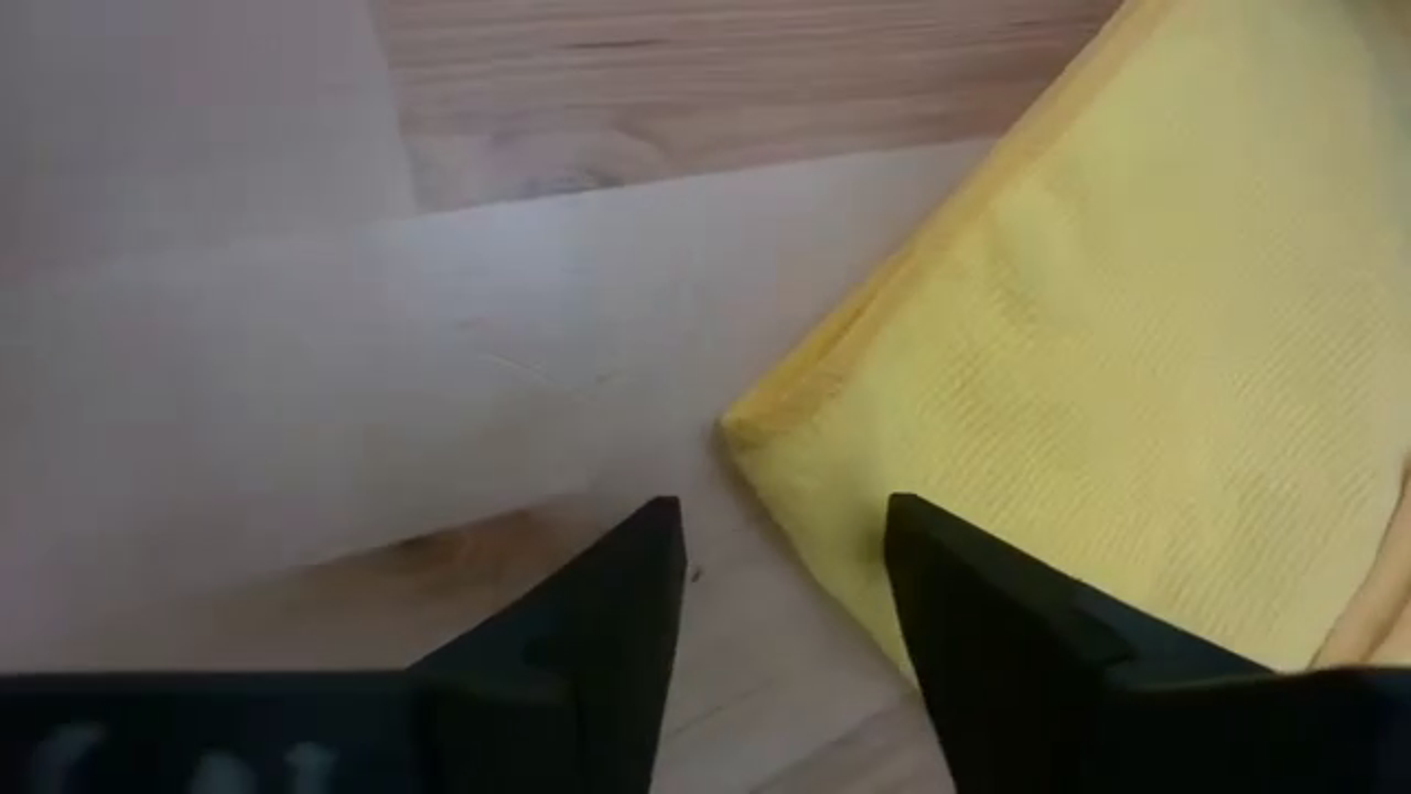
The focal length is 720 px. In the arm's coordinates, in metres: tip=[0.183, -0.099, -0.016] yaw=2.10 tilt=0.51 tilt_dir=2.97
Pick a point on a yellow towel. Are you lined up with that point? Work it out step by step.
Yellow towel: pixel (1110, 371)
Spot straight below the gripper: (778, 527)
Error right in the image ≈ 0.063 m
Error up in the image ≈ 0.026 m
Image right, in the arm's axes = (cos(yaw), sin(yaw)) = (cos(2.10), sin(2.10)) = (-0.505, 0.863)
Image up, in the arm's axes = (-sin(yaw), cos(yaw)) = (-0.863, -0.505)
Move = error right × image right + error up × image up = 0.063 × (-0.505, 0.863) + 0.026 × (-0.863, -0.505) = (-0.054, 0.041) m
Goal = tip + move = (0.183, -0.099) + (-0.054, 0.041) = (0.129, -0.058) m
Length of the move = √((-0.054)² + 0.041²) = 0.068 m
Lined up (within 0.02 m)? 0.068 ≥ 0.02, so no
